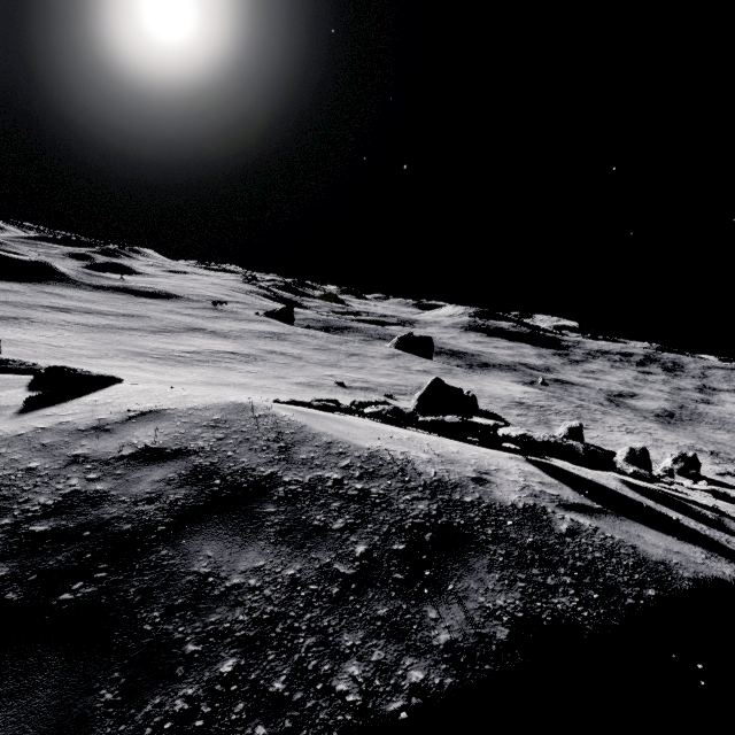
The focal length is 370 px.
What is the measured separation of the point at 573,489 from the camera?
18.2ft

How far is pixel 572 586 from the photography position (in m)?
3.34

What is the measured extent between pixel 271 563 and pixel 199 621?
2.14 feet

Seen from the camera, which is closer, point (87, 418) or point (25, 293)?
point (87, 418)

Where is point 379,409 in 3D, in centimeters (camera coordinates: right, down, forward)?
(29, 102, 891)

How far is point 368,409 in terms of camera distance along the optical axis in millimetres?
9281

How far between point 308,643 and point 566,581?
239 cm

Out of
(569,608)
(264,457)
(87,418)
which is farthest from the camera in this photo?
(87,418)

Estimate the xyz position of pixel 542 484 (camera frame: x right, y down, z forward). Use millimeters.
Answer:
(2584, 1720, 5422)

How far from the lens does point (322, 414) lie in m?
6.61

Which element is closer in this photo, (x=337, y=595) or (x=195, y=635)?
(x=195, y=635)

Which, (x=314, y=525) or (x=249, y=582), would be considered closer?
(x=249, y=582)

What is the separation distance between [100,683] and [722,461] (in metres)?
57.1

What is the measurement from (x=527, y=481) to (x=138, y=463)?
5.04 m

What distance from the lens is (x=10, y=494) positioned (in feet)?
11.1

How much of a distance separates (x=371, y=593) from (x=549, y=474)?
433 centimetres

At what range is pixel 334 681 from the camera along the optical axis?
7.76ft

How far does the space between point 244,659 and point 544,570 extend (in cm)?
270

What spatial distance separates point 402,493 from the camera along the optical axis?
4191 mm

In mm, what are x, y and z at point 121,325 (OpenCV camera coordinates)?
(-42230, -7186, 63000)

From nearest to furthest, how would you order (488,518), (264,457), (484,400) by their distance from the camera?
1. (488,518)
2. (264,457)
3. (484,400)

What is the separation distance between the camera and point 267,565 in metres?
3.07

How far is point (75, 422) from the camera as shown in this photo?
15.1ft
